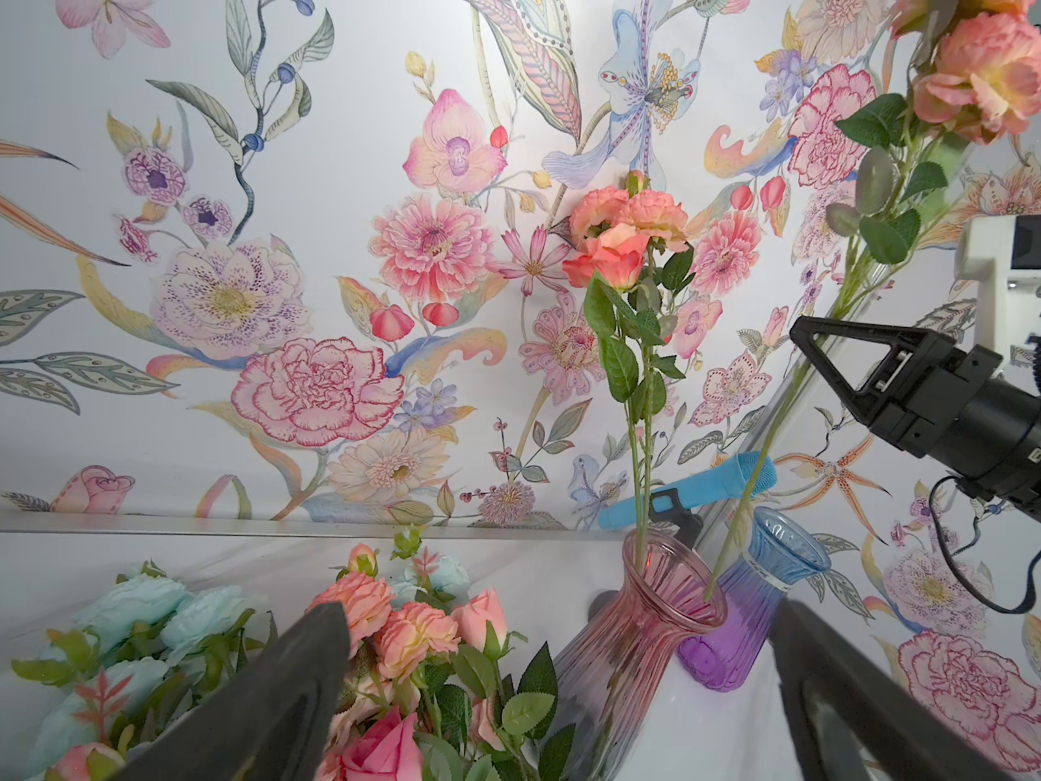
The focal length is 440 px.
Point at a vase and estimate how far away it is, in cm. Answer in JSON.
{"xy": [786, 554], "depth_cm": 52.1}
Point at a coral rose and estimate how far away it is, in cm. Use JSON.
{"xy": [981, 93], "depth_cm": 25.4}
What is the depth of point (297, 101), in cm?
35.7
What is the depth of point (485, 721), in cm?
37.3
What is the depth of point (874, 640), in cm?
67.3
